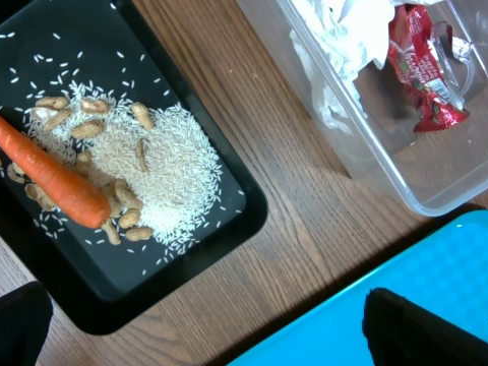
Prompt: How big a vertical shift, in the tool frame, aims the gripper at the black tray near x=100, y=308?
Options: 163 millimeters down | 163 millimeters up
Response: 163 millimeters down

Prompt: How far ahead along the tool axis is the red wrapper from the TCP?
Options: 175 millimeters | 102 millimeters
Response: 175 millimeters

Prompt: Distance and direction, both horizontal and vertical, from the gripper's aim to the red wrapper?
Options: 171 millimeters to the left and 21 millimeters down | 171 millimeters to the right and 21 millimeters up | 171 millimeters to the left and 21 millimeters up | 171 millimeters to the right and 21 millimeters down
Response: 171 millimeters to the right and 21 millimeters up

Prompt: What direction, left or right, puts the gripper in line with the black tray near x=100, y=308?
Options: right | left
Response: left

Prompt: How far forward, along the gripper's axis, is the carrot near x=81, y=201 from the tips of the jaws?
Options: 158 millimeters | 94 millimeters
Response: 158 millimeters

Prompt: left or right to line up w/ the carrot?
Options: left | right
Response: left

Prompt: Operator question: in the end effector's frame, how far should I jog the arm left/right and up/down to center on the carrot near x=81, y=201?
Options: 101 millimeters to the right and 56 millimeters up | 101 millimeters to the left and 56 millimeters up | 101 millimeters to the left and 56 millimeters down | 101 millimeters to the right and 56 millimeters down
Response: 101 millimeters to the left and 56 millimeters down

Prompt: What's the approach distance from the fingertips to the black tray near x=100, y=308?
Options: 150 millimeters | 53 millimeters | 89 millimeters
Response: 150 millimeters

